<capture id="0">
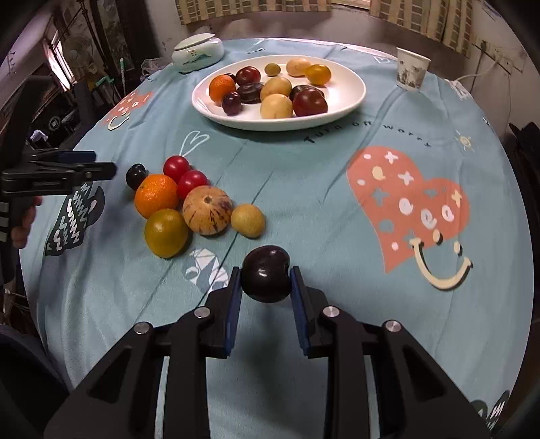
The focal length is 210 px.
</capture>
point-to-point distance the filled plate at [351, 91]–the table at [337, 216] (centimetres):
20.8
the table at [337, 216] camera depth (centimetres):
17.1
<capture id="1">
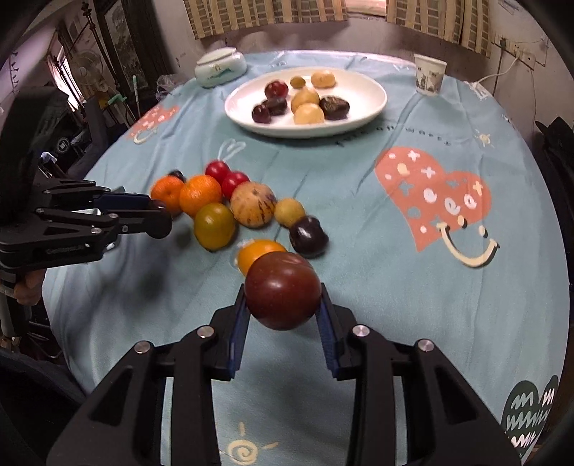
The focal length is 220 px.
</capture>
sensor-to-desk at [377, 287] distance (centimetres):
16.2
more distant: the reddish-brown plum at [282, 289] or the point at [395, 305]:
point at [395, 305]
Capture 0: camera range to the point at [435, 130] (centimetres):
21.0
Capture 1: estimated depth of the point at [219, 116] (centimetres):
33.4
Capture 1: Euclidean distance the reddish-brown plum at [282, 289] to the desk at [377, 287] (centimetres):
10.2
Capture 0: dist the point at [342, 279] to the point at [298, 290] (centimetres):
7.0
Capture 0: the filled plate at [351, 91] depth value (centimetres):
24.2
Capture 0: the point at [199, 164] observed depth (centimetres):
21.6
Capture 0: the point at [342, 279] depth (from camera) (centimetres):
14.7
